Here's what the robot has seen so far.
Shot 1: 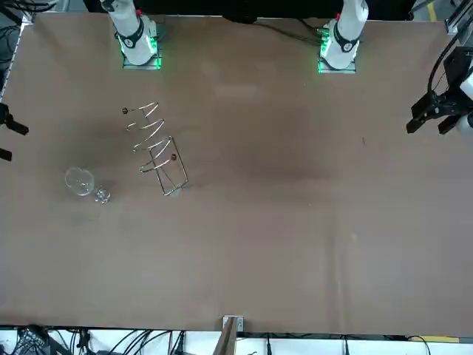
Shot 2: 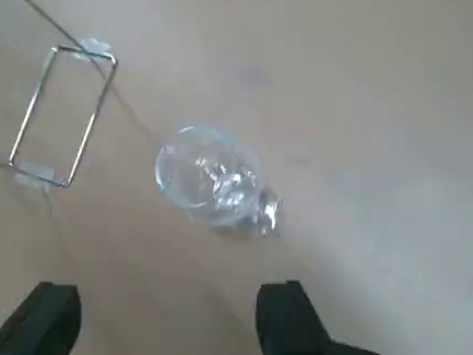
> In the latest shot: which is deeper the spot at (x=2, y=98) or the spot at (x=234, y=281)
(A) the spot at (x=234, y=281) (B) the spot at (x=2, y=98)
B
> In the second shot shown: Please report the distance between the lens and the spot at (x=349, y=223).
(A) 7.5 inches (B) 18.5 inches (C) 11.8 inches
B
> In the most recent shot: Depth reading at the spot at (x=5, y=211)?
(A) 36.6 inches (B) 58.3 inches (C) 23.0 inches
C
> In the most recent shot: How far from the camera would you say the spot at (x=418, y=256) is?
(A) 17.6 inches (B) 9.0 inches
A
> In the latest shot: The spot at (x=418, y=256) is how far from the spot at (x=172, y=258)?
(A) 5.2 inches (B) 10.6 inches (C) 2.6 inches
B
